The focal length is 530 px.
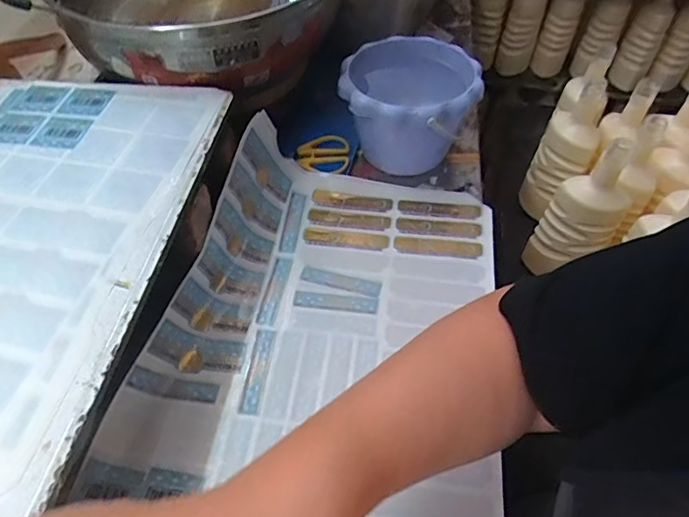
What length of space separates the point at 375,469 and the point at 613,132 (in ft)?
2.621

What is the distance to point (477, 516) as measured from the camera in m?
0.406

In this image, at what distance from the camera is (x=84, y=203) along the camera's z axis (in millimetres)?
438

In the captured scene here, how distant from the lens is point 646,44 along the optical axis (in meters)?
1.258

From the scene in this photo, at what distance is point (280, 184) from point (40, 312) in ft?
0.980

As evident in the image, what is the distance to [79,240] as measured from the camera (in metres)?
0.412

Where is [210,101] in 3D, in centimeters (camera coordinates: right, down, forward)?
(-13.1, -15.3, 51.4)

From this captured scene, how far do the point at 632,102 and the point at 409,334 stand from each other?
56.7 centimetres

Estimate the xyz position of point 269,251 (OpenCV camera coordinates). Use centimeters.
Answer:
(-8.2, -0.8, 57.2)

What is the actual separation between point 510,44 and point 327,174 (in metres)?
1.065

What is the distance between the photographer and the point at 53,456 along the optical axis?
0.313m

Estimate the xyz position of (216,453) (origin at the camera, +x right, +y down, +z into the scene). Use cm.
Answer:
(-10.6, 16.1, 43.5)

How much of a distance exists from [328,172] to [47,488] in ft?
1.449

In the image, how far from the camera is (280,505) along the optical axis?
22.2 cm

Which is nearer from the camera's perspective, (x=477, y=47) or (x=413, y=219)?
(x=413, y=219)

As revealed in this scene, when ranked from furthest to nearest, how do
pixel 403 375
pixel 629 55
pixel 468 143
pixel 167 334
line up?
pixel 629 55, pixel 468 143, pixel 167 334, pixel 403 375

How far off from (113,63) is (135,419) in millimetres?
352

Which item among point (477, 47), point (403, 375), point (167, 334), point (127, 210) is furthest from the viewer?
point (477, 47)

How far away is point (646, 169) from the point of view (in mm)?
780

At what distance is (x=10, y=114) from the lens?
0.521 m

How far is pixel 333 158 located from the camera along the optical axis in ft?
2.141

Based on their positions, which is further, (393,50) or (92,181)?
(393,50)

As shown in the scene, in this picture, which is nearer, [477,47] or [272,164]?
[272,164]
